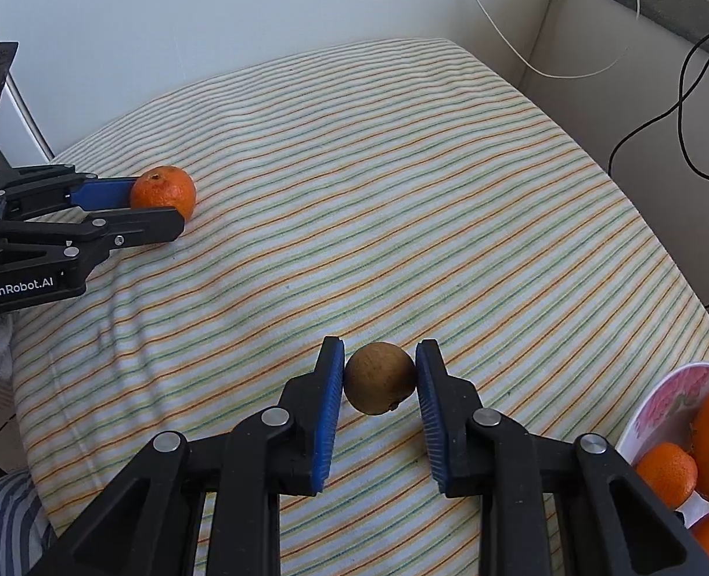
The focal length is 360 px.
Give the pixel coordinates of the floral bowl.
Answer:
(670,398)

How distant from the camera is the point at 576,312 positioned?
6.62 inches

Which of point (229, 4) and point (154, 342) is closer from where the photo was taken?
point (154, 342)

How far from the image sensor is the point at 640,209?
0.34m

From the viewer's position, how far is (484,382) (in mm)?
152

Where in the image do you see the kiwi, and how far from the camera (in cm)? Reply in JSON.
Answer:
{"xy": [380, 377], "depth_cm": 11.1}

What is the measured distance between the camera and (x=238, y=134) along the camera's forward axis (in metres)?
0.22

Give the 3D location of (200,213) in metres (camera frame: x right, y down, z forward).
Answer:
(-0.090, -0.042, 0.190)

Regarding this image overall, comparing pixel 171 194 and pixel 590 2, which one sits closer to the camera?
pixel 171 194

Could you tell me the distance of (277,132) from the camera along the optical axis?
22.4 centimetres

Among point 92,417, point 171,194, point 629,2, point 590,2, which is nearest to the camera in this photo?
point 92,417

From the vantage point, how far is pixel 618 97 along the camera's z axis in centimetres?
29.9

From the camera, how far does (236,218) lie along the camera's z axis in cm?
18.7

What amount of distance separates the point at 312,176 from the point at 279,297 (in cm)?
8.1

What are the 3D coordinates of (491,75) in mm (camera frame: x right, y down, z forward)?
(127, -197, 273)

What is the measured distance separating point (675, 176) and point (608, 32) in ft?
0.63

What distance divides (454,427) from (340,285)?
106 mm

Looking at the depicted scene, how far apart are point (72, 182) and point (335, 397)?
18.9 cm

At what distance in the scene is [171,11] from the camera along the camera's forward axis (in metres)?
0.19
